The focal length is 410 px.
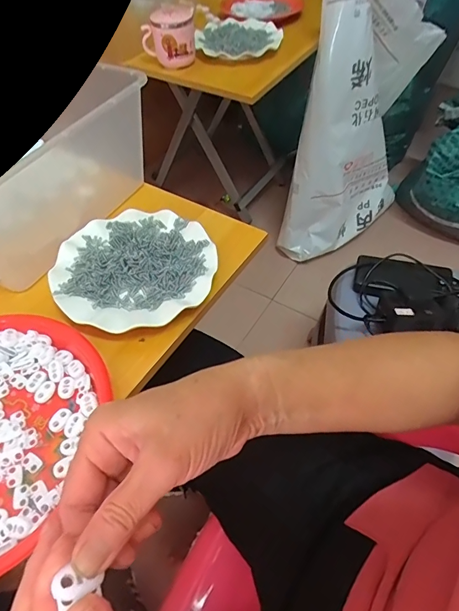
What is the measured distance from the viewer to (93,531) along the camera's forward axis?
0.191 metres

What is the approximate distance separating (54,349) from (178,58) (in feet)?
1.970

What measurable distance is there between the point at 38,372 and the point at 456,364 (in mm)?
368

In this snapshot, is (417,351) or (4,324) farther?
(4,324)

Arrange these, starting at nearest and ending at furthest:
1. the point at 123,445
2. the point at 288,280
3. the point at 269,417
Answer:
the point at 123,445 → the point at 269,417 → the point at 288,280

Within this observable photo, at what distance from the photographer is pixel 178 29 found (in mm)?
719

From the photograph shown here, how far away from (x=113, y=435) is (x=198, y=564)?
1.101ft

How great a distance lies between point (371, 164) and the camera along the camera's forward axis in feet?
3.240

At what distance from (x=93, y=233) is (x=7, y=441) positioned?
251mm

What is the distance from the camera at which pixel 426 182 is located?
3.326 feet

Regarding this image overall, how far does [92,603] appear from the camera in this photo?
17.4cm

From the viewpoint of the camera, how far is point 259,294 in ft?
3.460

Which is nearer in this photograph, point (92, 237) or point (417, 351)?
point (417, 351)

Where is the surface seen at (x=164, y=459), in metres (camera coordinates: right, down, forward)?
(-0.032, 0.076, 0.201)

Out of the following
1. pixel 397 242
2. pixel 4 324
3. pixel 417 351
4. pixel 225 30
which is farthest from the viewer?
pixel 397 242

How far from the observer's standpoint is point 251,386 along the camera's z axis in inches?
9.17

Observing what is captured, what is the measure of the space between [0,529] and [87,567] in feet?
0.605

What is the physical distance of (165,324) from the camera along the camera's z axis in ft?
1.354

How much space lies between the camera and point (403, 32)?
2.665ft

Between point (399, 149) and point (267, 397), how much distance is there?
3.968ft

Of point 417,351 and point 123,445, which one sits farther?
point 417,351

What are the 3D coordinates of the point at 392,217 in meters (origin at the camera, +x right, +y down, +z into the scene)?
(0.474, -0.257, 1.189)

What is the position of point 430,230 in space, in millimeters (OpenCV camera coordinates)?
(548, -204, 1112)
